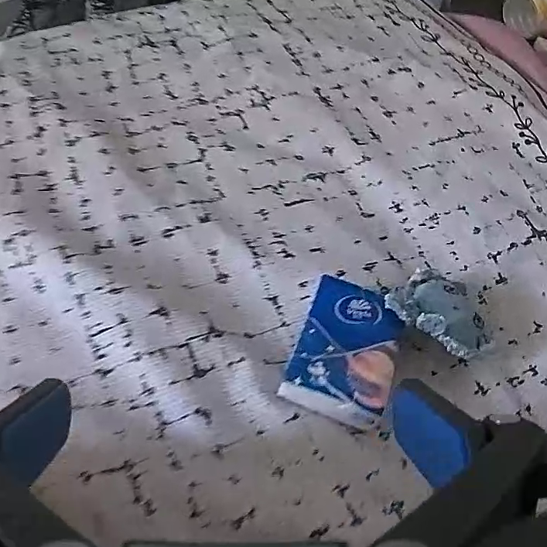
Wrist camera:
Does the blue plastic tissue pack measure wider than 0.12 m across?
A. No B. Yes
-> A
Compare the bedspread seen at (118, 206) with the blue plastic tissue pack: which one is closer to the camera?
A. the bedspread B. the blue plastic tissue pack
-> B
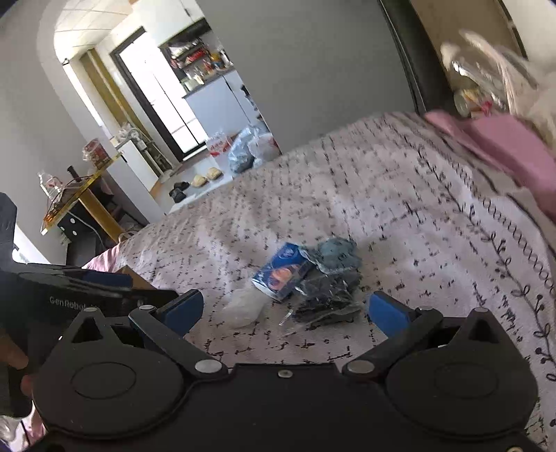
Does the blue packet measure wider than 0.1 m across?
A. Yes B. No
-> B
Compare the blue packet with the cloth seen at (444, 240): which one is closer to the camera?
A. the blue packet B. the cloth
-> B
